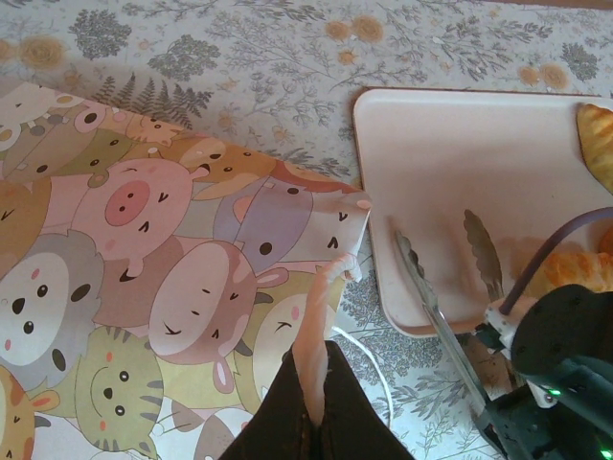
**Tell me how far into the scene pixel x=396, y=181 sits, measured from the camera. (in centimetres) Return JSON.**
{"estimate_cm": 40.1}

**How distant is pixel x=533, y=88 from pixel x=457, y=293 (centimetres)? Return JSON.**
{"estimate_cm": 30.2}

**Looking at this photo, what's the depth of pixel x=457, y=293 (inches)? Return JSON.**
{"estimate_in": 14.9}

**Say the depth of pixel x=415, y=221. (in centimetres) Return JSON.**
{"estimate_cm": 39.2}

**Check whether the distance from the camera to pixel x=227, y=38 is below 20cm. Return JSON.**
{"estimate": false}

